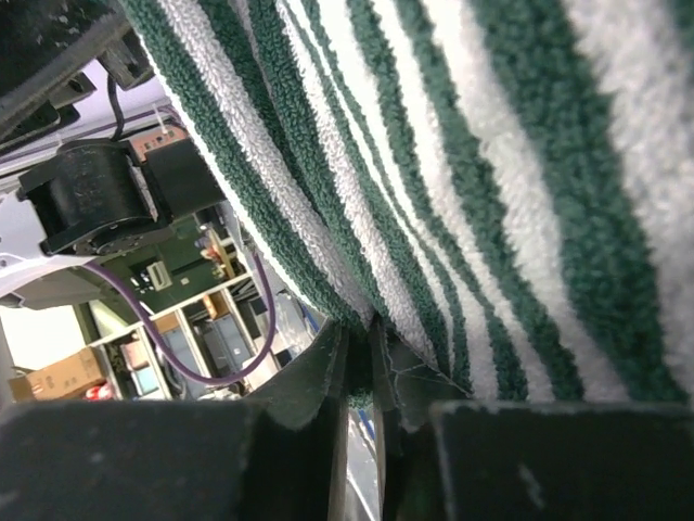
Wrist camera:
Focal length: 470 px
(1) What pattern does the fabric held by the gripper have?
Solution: Green and white stripes
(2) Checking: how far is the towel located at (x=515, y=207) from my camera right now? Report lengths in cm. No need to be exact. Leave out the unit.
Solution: 8
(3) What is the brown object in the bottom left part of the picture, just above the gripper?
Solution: It looks like a cardboard box.
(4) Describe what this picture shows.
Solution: A robot gripper is pinching a green and white striped towel, with another robot arm, a purple cable and some storage bins in the background.
